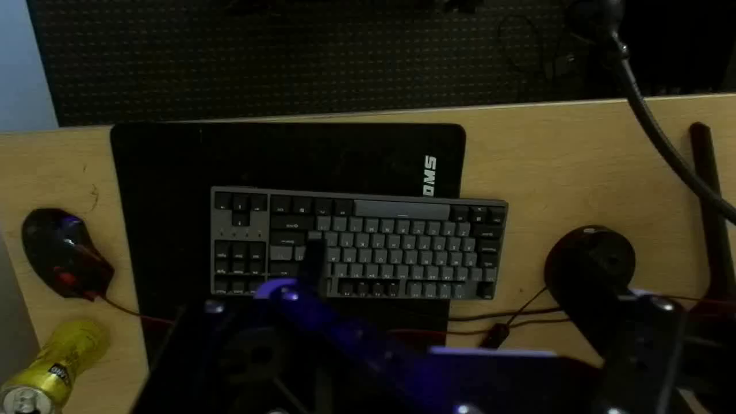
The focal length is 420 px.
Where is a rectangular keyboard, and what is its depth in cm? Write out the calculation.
Pixel: (412, 245)
Endpoints: (210, 240), (501, 248)
Apparent size = √((501 - 210)² + (248 - 240)²) = 291 px
True size ≈ 36.2 cm
Distance from the camera = focal length × true size / apparent size = 420 × 36.2 / 291 = 52.2 cm
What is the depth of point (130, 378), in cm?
55.5
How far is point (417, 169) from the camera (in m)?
0.514
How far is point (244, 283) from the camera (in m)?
0.497
